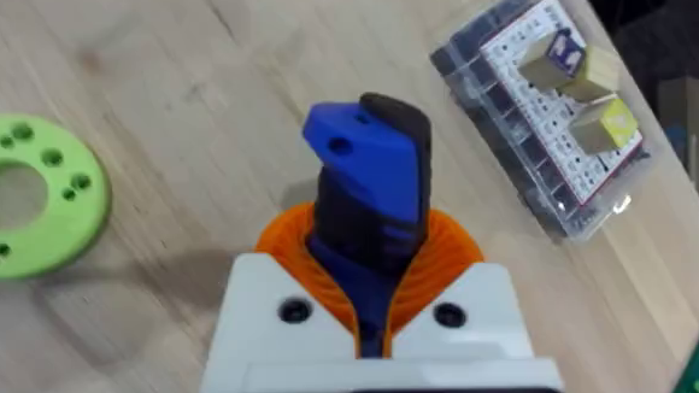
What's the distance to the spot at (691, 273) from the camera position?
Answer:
0.495 m
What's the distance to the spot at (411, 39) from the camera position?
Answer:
0.365 m
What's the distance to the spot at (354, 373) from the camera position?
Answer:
0.103 m
